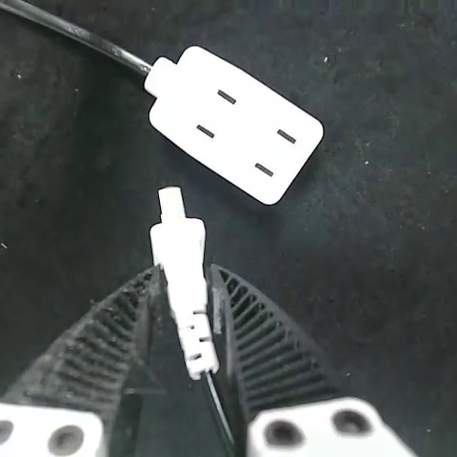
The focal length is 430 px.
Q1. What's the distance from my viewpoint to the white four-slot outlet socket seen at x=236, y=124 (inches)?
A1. 5.1 in

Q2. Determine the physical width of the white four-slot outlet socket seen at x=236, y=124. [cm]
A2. 3.0 cm

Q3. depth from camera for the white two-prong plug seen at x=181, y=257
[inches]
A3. 4.8 in

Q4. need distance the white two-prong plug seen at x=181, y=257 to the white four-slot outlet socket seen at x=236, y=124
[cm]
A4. 4.3 cm

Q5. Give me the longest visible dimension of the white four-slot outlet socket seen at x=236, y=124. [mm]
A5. 55 mm

